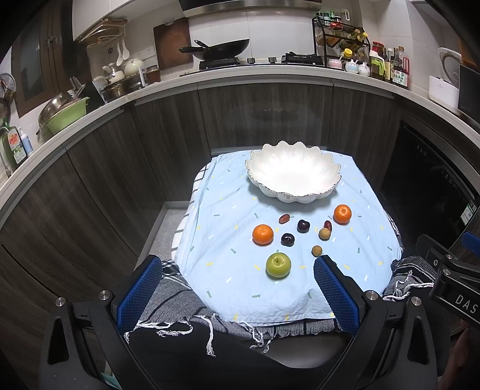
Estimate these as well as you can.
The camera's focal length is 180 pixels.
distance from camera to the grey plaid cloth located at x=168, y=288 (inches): 11
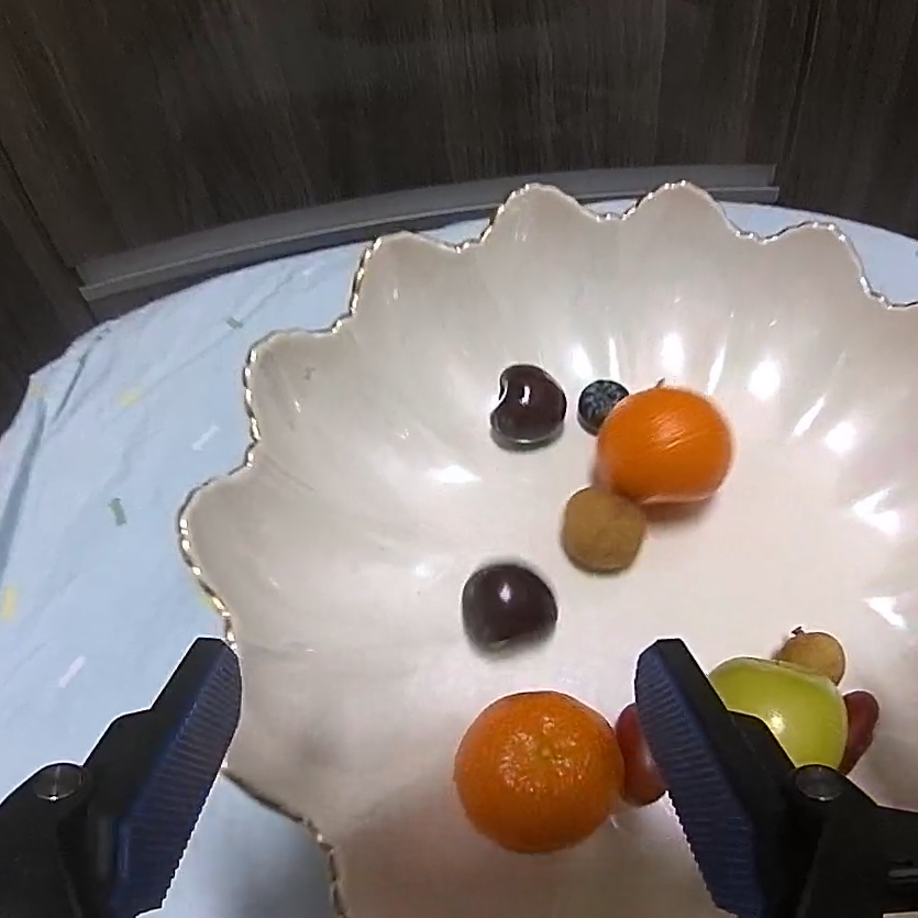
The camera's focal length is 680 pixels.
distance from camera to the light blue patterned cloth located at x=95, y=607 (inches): 9
